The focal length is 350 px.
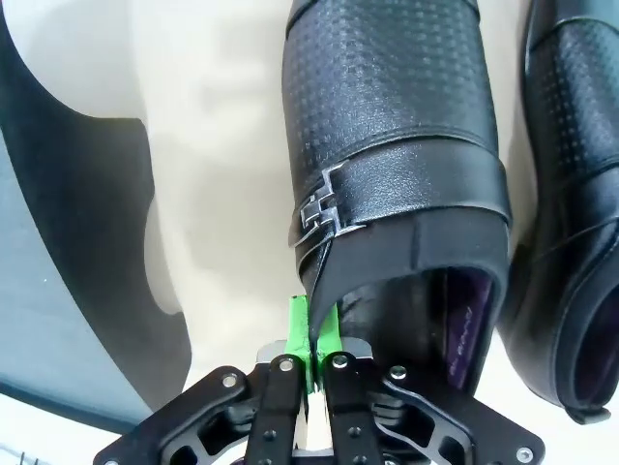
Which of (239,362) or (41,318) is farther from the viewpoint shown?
(239,362)

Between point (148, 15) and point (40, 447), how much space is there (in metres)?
0.56

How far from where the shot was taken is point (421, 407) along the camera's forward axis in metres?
0.09

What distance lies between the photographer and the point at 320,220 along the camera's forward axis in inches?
4.35

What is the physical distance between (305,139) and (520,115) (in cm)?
13.2

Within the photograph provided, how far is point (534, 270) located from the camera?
15.8cm

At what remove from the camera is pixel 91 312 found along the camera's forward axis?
122 mm

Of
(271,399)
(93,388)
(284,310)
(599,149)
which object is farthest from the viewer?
(284,310)

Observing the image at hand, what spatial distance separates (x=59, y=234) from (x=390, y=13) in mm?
140

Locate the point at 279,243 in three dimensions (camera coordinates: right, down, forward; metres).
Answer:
(-0.018, 0.001, 0.197)

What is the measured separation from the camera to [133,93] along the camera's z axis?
163 millimetres

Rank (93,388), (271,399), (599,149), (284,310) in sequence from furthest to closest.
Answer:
1. (284,310)
2. (93,388)
3. (599,149)
4. (271,399)

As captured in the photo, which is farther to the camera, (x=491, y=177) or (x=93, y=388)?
(x=93, y=388)

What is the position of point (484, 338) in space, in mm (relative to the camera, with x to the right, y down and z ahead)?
(63, 35, 113)

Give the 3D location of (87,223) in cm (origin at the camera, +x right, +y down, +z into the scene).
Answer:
(-9.0, -0.7, 12.1)

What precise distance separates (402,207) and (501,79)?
0.12 m

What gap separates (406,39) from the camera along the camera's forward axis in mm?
101

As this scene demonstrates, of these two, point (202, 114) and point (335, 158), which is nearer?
point (335, 158)

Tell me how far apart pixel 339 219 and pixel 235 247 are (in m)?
0.11

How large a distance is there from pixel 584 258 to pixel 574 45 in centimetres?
10.2

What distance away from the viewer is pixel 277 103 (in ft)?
0.55

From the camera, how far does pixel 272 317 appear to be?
217 millimetres

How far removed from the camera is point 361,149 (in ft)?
0.34
